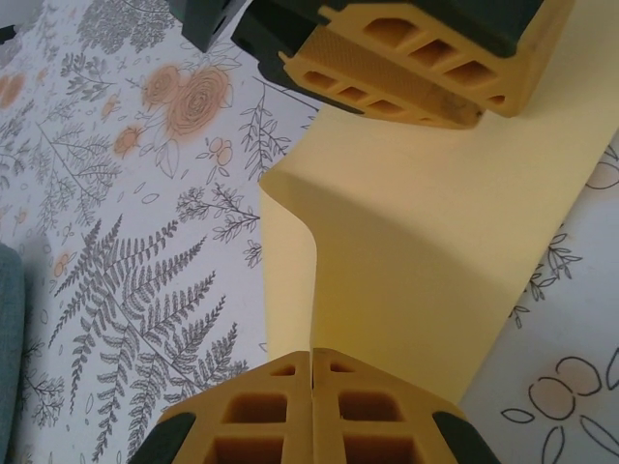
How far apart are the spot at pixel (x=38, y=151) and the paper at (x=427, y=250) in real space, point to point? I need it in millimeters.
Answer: 308
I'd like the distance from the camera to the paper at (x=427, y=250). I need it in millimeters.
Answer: 107
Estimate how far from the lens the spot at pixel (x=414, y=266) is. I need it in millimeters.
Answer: 107
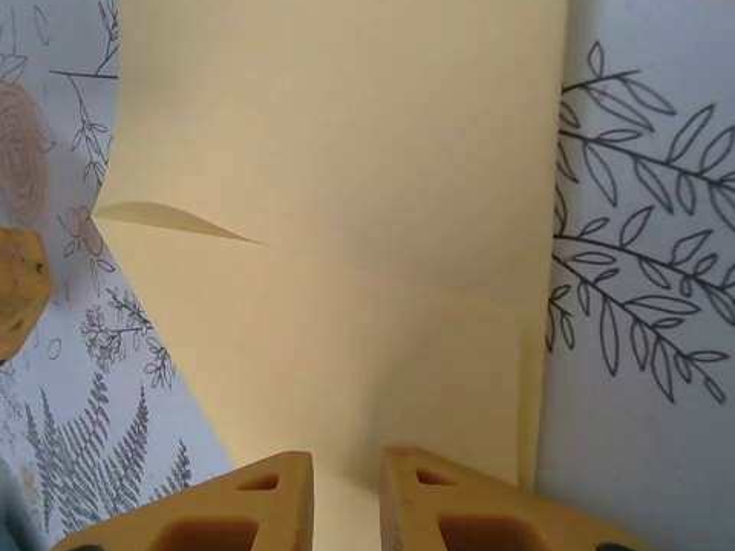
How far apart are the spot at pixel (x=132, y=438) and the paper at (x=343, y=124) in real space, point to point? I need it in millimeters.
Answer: 109
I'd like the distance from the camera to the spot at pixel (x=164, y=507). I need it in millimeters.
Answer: 73
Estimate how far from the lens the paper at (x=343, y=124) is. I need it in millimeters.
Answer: 88
